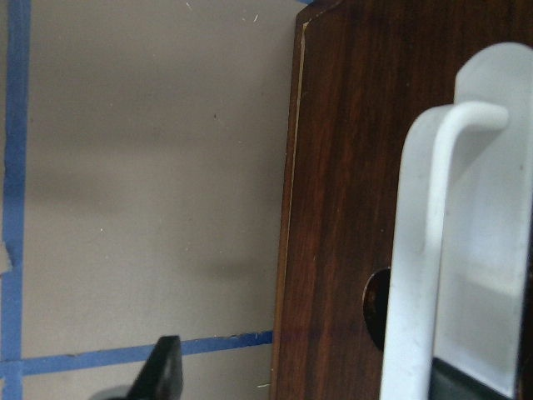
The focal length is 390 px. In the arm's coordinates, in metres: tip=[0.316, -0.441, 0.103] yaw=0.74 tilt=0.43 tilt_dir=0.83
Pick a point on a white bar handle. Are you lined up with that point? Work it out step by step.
White bar handle: at (425, 250)
Where the gripper would land: (219, 279)
Error right in the image: about 0.013 m
Error up in the image: about 0.047 m
Image right, in the arm's axes = (cos(yaw), sin(yaw)) = (cos(0.74), sin(0.74)) = (0.738, 0.674)
Image up, in the arm's axes = (-sin(yaw), cos(yaw)) = (-0.674, 0.738)
Move = error right * image right + error up * image up = 0.013 * (0.738, 0.674) + 0.047 * (-0.674, 0.738) = (-0.022, 0.043) m
New position = tip + move = (0.316, -0.441) + (-0.022, 0.043) = (0.294, -0.398) m
Distance to move = sqrt((-0.022)^2 + 0.043^2) = 0.048 m
Lined up (within 0.02 m)? 0.048 >= 0.02, so no
